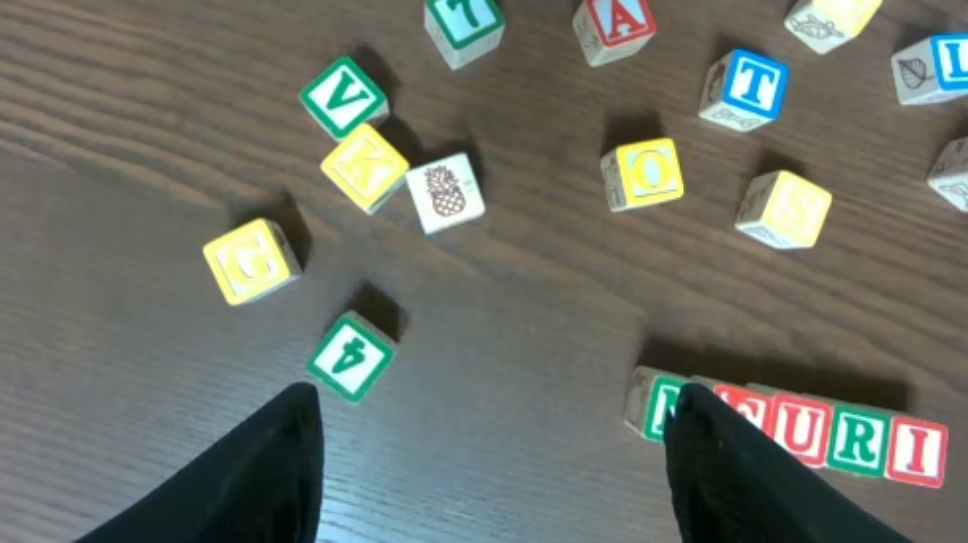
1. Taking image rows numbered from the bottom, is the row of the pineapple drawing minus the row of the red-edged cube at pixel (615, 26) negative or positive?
Negative
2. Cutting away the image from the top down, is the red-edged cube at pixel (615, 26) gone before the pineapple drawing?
Yes
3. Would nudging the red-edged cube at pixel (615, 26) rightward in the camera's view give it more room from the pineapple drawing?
Yes
